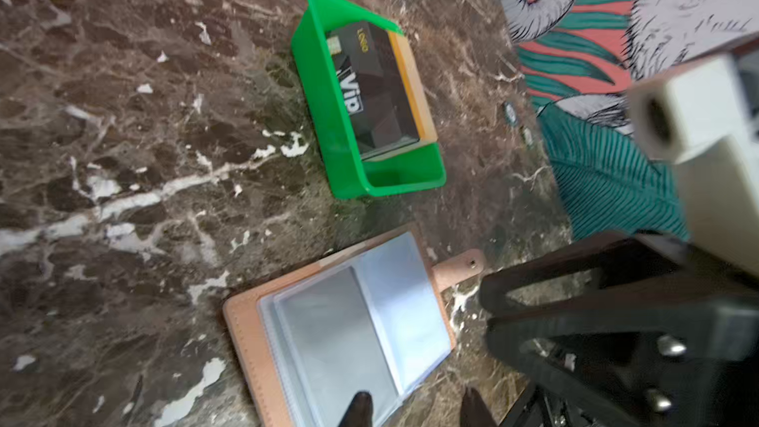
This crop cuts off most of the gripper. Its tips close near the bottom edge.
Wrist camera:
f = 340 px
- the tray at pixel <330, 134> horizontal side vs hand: left
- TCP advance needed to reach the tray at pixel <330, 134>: 158 mm
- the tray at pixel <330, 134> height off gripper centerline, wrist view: 33 mm up
